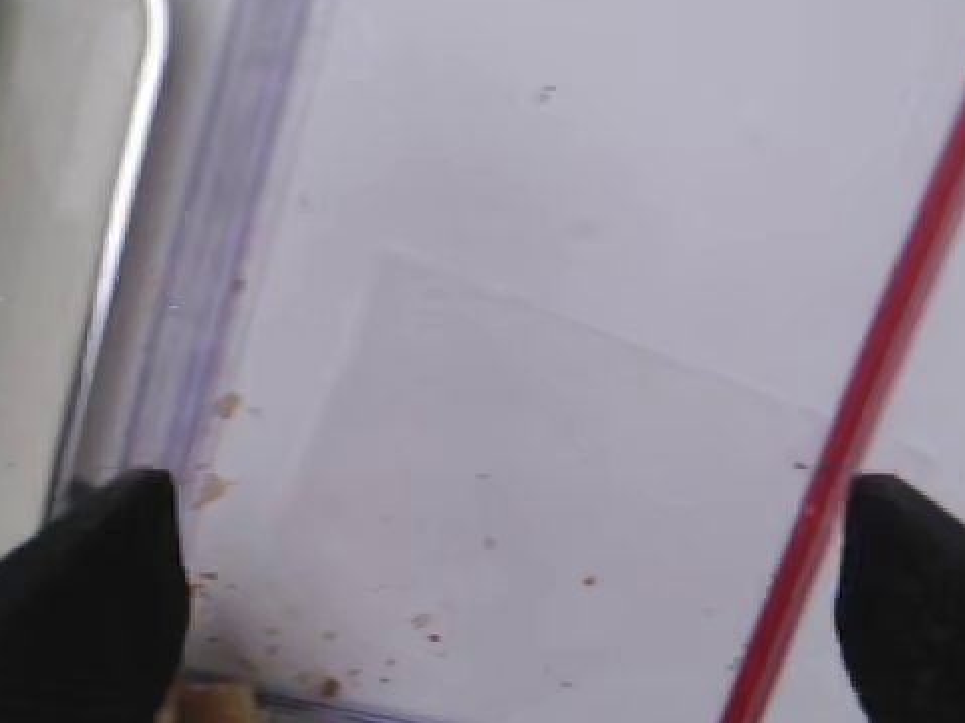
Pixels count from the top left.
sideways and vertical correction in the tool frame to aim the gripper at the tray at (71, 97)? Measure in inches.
3.9 in to the left, then 1.2 in up

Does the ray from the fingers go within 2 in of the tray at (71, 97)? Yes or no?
no

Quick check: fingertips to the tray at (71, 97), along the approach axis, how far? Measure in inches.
~5.0 in

